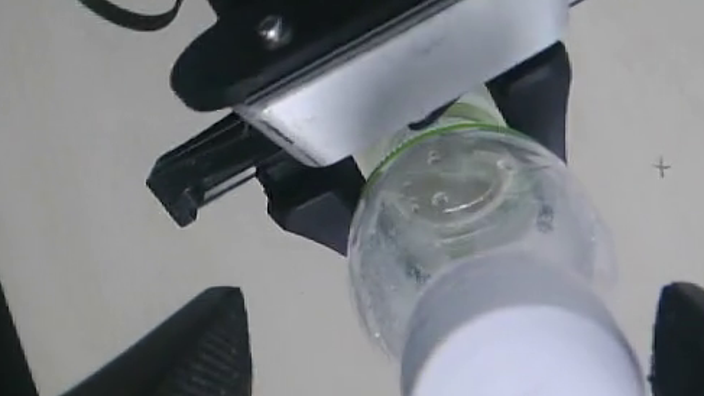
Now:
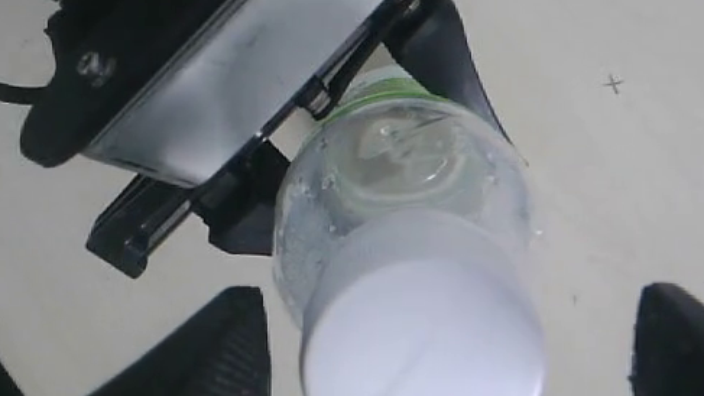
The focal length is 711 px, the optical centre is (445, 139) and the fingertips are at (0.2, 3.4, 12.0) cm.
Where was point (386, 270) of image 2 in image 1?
[503, 313]
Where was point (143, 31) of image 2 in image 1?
[328, 10]
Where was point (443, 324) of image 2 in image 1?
[552, 368]
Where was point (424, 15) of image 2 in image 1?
[542, 61]
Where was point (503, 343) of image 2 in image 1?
out of view
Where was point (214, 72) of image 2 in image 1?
[381, 67]
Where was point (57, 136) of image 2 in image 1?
[213, 84]
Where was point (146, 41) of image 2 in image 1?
[329, 20]
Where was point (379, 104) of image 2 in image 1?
[485, 134]
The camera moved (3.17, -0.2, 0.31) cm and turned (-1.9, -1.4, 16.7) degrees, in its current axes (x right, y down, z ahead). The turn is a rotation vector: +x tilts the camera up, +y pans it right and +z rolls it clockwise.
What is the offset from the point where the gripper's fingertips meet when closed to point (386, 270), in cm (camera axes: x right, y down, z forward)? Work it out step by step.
Same point in image 1: (503, 313)
Lens distortion: small
With the camera's turn undone = (503, 313) rotated by (1.9, 1.4, -16.7) degrees = (564, 263)
Shift in x = 564 - 386 = 178 px
Pixels from centre = 564 - 445 = 119 px
Depth = (focal length * move right - pixels from centre * move ahead) / shift = (711 * 3.17 - 119 * 0.31) / 178 = (2253.87 - 36.89) / 178 = 2216.98 / 178 = 12.5 cm
Right of the camera = (x - centre x) * depth / focal length = (386 - 445) * 12.5 / 711 = -1.0 cm
Down from the camera = (y - centre y) * depth / focal length = (270 - 139) * 12.5 / 711 = 2.3 cm
From the fingertips = (right, down, depth) - fingertips = (-1.0, 2.3, 12.5) - (0.2, 3.4, 12.0) = (-1.2, -1.1, 0.5) cm
If I closed now, would that point be between the fingertips? maybe
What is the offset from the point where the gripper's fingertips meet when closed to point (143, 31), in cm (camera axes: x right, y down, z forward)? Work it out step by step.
Same point in image 1: (328, 10)
Lens distortion: small
With the camera's turn undone = (328, 10) rotated by (1.9, 1.4, -16.7) degrees = (309, 23)
Shift in x = 309 - 143 = 166 px
Pixels from centre = 309 - 445 = -136 px
Depth = (focal length * move right - pixels from centre * move ahead) / shift = (711 * 3.17 - (-136) * 0.31) / 166 = (2253.87 - (-42.16)) / 166 = 2296.03 / 166 = 13.8 cm
Right of the camera = (x - centre x) * depth / focal length = (143 - 445) * 13.8 / 711 = -5.9 cm
Down from the camera = (y - centre y) * depth / focal length = (31 - 139) * 13.8 / 711 = -2.1 cm
From the fingertips = (right, down, depth) - fingertips = (-5.9, -2.1, 13.8) - (0.2, 3.4, 12.0) = (-6.1, -5.5, 1.8) cm
If I closed now, would that point be between the fingertips? no
